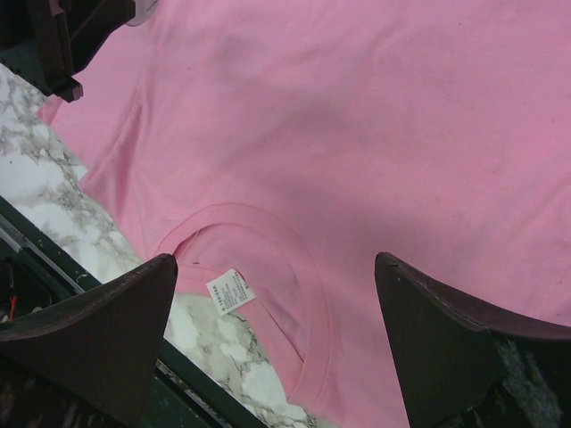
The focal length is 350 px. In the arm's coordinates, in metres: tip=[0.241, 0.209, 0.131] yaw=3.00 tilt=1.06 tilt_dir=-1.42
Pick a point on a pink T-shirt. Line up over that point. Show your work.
Pink T-shirt: at (282, 142)
Where the gripper would land: (353, 260)
Offset right in the image ≈ -0.053 m
Offset up in the image ≈ 0.094 m
Image right, in the arm's axes = (cos(yaw), sin(yaw)) = (cos(3.00), sin(3.00)) = (-0.990, 0.141)
Image up, in the arm's axes = (-sin(yaw), cos(yaw)) = (-0.141, -0.990)
Move = offset right × image right + offset up × image up = -0.053 × (-0.990, 0.141) + 0.094 × (-0.141, -0.990) = (0.039, -0.101) m
New position = tip + move = (0.241, 0.209) + (0.039, -0.101) = (0.280, 0.108) m
Distance to move = √(0.039² + (-0.101)²) = 0.108 m
Lined up to begin with (within 0.02 m)? 0.108 ≥ 0.02, so no
